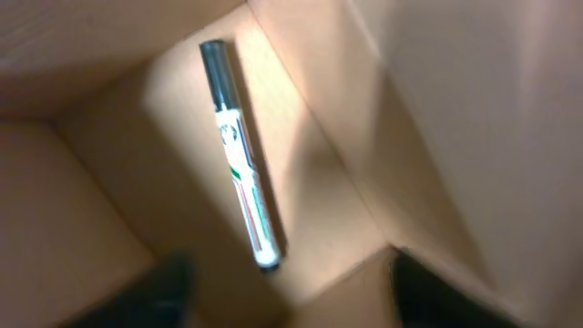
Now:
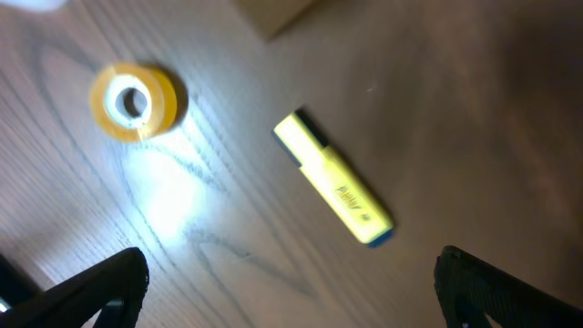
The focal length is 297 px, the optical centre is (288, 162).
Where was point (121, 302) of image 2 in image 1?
on the gripper
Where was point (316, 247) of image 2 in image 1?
out of view
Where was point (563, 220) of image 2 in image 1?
out of view
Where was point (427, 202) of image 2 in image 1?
out of view
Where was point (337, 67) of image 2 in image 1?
out of view
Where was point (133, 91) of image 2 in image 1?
out of view
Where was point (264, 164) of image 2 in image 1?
out of view
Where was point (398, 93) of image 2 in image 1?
out of view
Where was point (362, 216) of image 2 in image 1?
out of view
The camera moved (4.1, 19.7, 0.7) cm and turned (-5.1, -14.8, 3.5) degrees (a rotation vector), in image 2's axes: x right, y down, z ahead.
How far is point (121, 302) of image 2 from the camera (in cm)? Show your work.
In image 1: it moves with the camera, so can't triangulate
Depth by eye ≈ 8.3 cm
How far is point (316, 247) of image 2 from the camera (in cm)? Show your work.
In image 1: out of view, so can't triangulate
Depth by eye ≈ 23.5 cm
